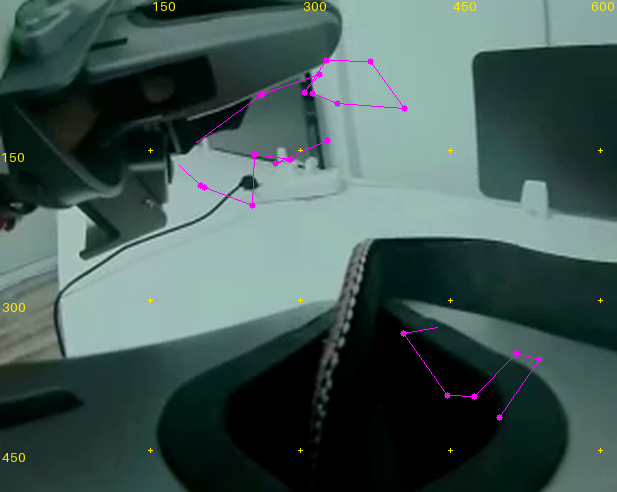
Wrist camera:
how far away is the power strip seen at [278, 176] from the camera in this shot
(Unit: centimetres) 73.2 cm
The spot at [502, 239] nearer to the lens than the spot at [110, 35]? nope
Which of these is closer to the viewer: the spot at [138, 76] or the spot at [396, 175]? the spot at [138, 76]
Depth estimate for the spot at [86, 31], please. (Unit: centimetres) 10.6 cm
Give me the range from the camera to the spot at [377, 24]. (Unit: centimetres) 55.9 cm
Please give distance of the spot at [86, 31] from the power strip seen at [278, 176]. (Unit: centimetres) 63.0 cm
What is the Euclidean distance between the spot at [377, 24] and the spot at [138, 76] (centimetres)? 63.8 cm
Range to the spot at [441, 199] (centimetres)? 54.3 cm
